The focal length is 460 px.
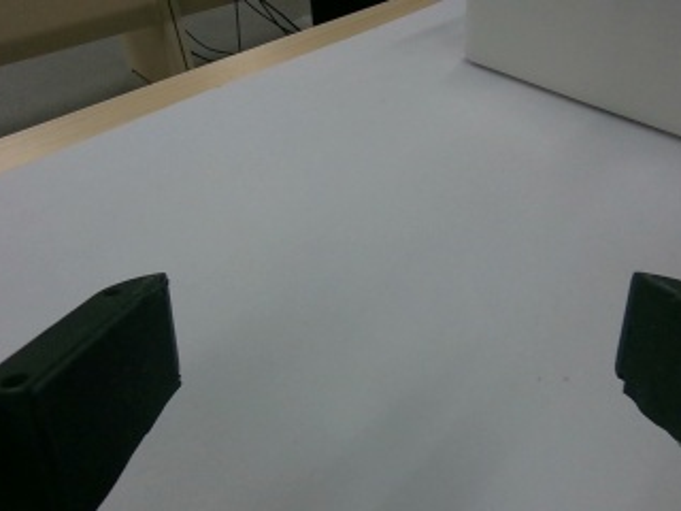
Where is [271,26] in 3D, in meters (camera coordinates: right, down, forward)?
(-0.264, -0.881, 1.785)

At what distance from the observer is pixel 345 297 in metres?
0.241

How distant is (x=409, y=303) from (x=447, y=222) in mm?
68

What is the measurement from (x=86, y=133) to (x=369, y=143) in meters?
0.247

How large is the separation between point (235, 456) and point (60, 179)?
0.790 ft

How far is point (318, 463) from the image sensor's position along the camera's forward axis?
18.2 centimetres

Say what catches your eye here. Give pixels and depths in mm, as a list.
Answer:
- bin [654, 64]: 305 mm

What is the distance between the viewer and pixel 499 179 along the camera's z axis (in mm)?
305

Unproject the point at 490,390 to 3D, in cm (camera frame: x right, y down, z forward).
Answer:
(6.6, 5.9, 20.0)

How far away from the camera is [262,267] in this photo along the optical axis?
0.259 metres

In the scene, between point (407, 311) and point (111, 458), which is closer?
point (111, 458)

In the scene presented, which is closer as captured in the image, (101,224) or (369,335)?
(369,335)

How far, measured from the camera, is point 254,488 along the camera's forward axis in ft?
0.578

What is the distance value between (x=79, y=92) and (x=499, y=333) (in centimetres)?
213.2

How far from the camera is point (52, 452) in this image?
62mm

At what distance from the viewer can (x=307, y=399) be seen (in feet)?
0.661

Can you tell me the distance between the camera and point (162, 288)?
3.46 inches

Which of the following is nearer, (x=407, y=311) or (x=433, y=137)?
(x=407, y=311)
